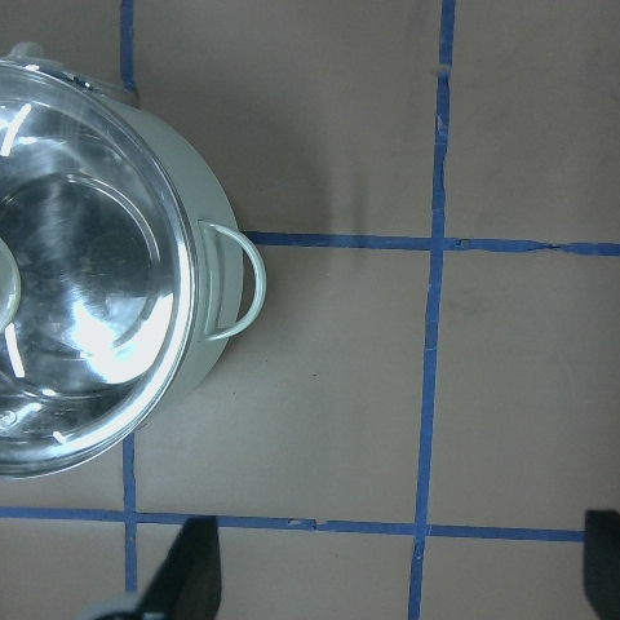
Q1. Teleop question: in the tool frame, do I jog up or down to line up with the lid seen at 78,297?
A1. Move the gripper up.

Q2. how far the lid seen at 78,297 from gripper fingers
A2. I estimate 0.350 metres.

